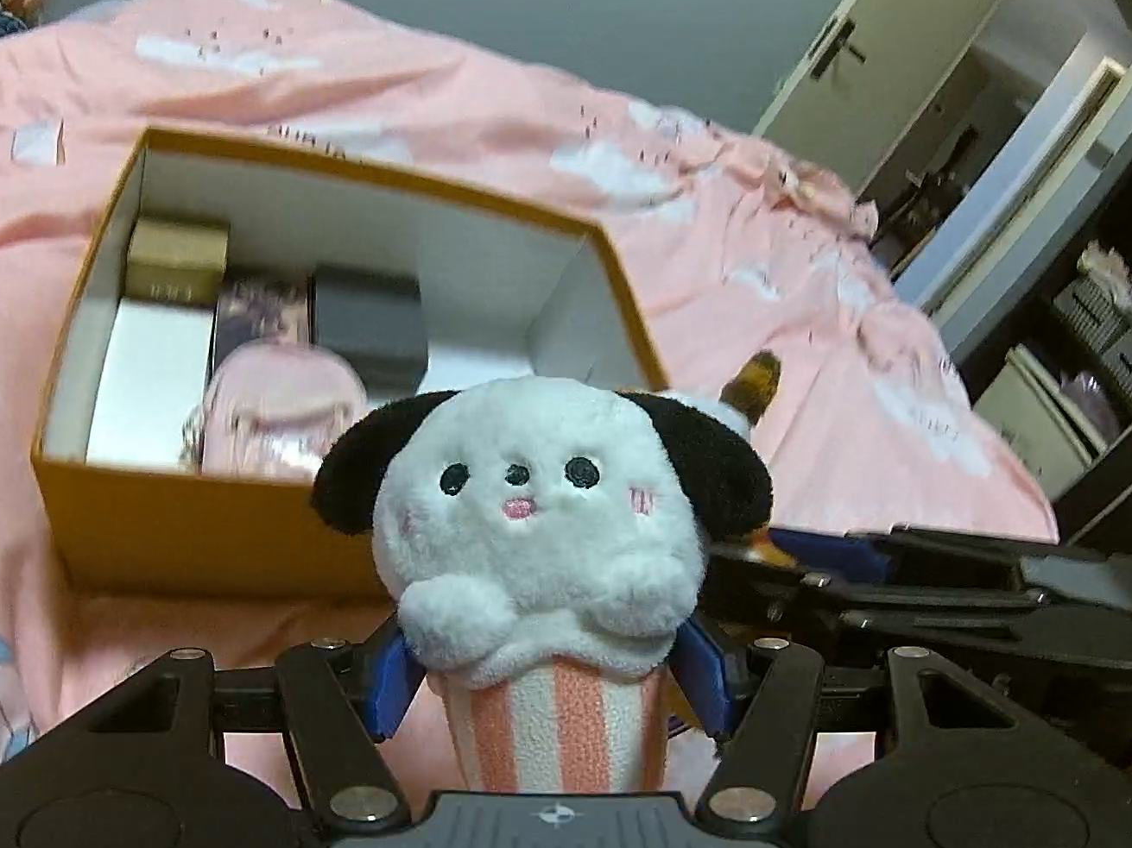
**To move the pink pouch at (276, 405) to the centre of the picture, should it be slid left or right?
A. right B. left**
A

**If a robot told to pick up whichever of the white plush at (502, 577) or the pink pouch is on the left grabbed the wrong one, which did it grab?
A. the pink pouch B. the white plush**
B

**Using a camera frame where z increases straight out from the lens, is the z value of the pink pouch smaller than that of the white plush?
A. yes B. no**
B

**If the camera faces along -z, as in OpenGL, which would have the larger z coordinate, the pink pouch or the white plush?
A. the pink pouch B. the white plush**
B

